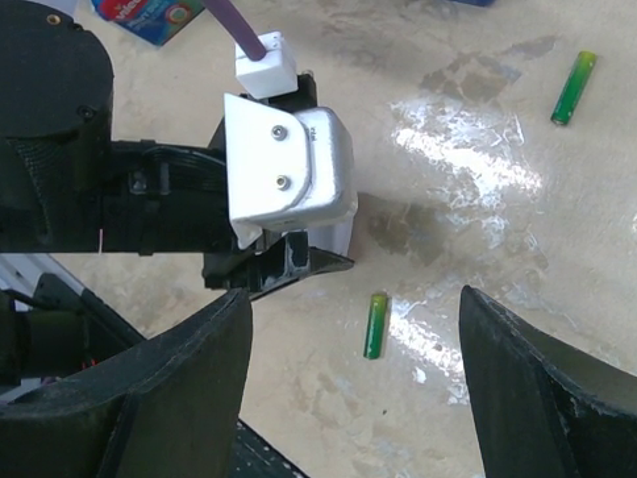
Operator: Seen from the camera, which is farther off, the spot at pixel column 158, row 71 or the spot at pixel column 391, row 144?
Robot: The spot at pixel column 158, row 71.
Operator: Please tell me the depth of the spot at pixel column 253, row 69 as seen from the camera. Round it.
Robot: 0.18 meters.
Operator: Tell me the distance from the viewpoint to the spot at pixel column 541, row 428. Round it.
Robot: 0.08 meters.
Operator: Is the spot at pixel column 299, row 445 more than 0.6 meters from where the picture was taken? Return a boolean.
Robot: False
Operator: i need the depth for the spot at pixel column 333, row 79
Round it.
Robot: 0.40 meters.
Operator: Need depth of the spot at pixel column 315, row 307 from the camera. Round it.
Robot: 0.39 meters.
